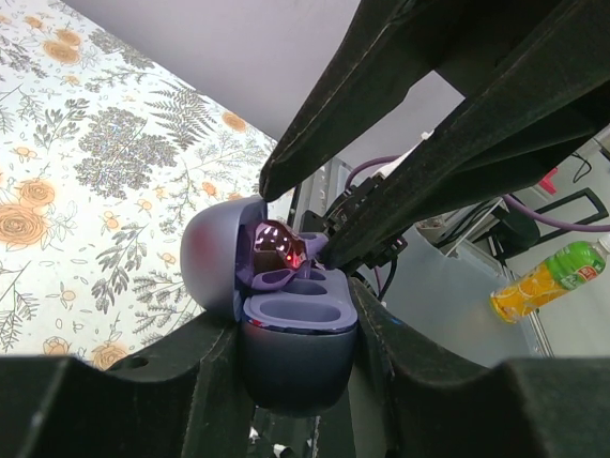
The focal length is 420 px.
Find the distance between point <93, 306> and the camera. Give it in m. No need to be exact. Reply in plain English.
=> 0.34 metres or so.
Which is further off, point <583, 217> or point <47, 303>? Reply in plain English.
=> Point <583, 217>, it's more distant.
Can you measure point <165, 296> to point <47, 303> in m? No need to be exact. Reply in plain English.
=> Looks like 0.10 metres.
Looking at this photo, is point <36, 44> or point <240, 48> farther from where the picture was taken? Reply in plain English.
=> Point <240, 48> is further away.
